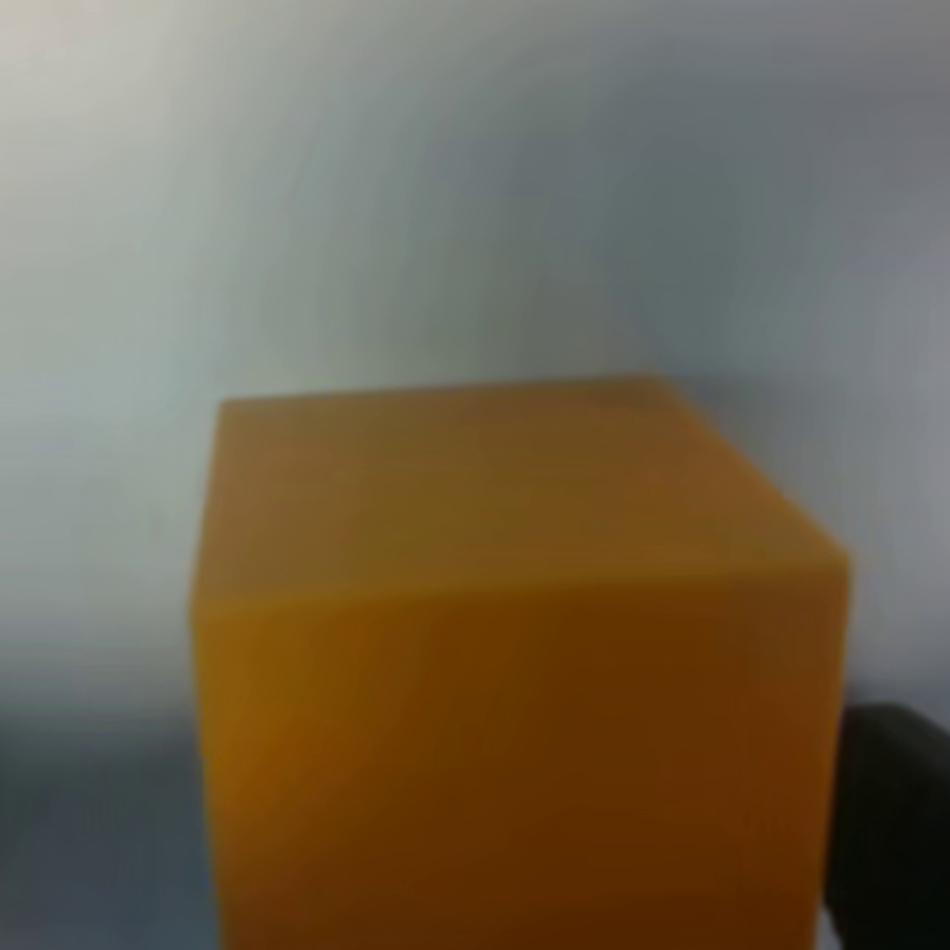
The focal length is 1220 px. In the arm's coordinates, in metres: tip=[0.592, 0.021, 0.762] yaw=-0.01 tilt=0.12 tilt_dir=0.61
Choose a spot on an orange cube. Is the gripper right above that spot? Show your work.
Orange cube: pixel (514, 669)
Where the gripper would land: (361, 773)
Gap right in the picture ≈ 0.007 m
Gap up in the picture ≈ 0.026 m
Picture right, in the arm's axes = (cos(yaw), sin(yaw)) = (cos(-0.01), sin(-0.01)) = (1.000, -0.010)
Picture up, in the arm's axes = (-sin(yaw), cos(yaw)) = (0.010, 1.000)
Move = gap right × picture right + gap up × picture up = 0.007 × (1.000, -0.010) + 0.026 × (0.010, 1.000) = (0.007, 0.026) m
New position = tip + move = (0.592, 0.021) + (0.007, 0.026) = (0.599, 0.047) m
Distance to move = √(0.007² + 0.026²) = 0.027 m
Lined up (within 0.02 m)? 0.027 ≥ 0.02, so no
